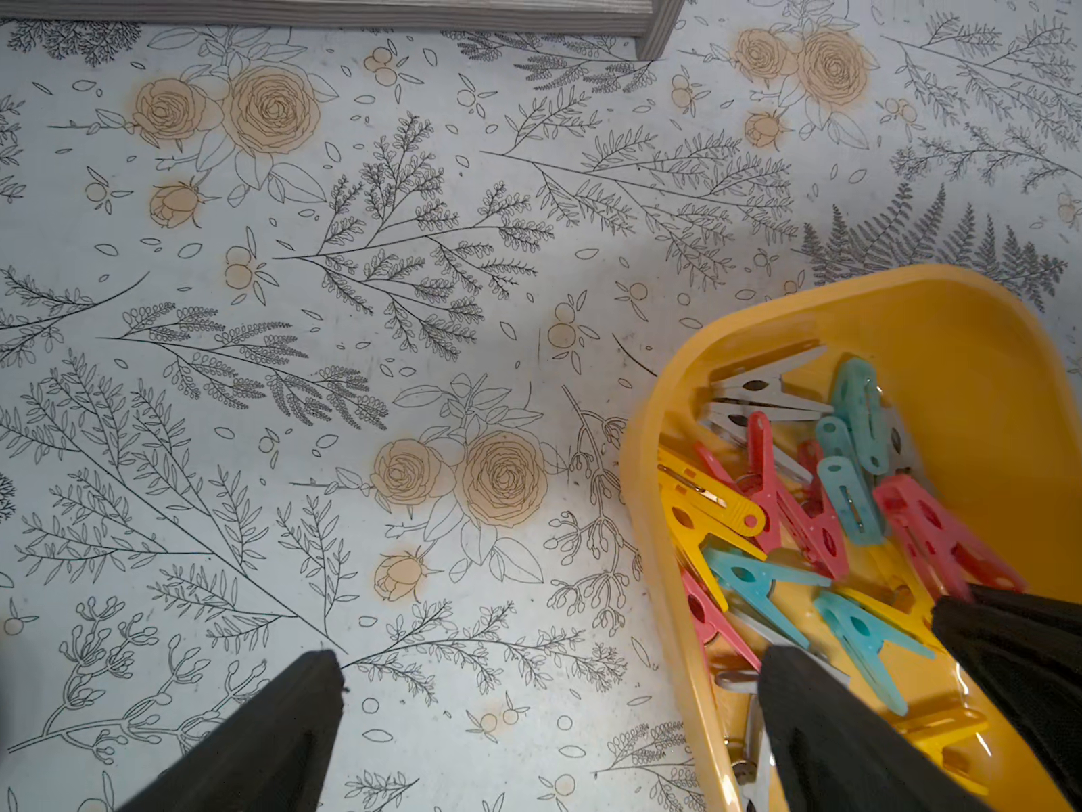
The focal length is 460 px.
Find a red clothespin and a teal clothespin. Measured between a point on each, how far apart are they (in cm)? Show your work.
Red clothespin: at (943, 548), depth ≈ 17.9 cm
Teal clothespin: at (861, 633), depth ≈ 19.6 cm
Difference across the image ≈ 4.4 cm
Depth difference = 19.6 - 17.9 = 1.7 cm
Straight-line distance = √(difference across the image² + depth difference²) = √(4.4² + 1.7²) = 4.7 cm
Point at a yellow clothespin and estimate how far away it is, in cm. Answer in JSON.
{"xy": [934, 731], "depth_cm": 20.2}
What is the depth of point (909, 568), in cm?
20.1
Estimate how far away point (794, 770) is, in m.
0.08
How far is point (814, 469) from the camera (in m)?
0.21
